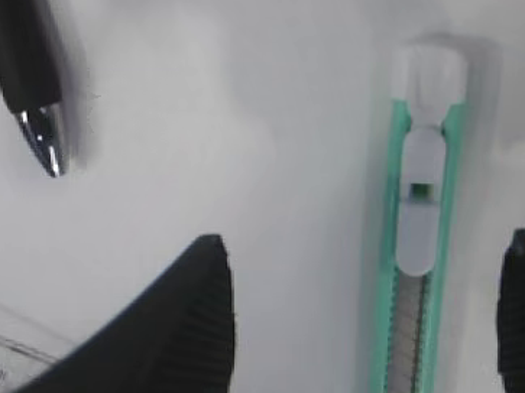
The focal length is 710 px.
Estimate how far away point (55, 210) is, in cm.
16.7
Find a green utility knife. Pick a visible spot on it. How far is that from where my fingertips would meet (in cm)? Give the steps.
Where the fingertips would meet: at (360, 253), depth ≈ 12.1 cm
Green utility knife: at (430, 77), depth ≈ 14.6 cm
Ahead = object depth - fingertip depth = 14.6 - 12.1 = 2.5 cm
Right of the fingertips ≈ 1.4 cm
Down from the fingertips ≈ -3.1 cm
Total distance = √(ahead² + right² + down²) = √(2.5² + 1.4² + (-3.1)²) = 4.2 cm
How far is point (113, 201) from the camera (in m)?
0.166
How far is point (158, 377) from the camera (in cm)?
8.2
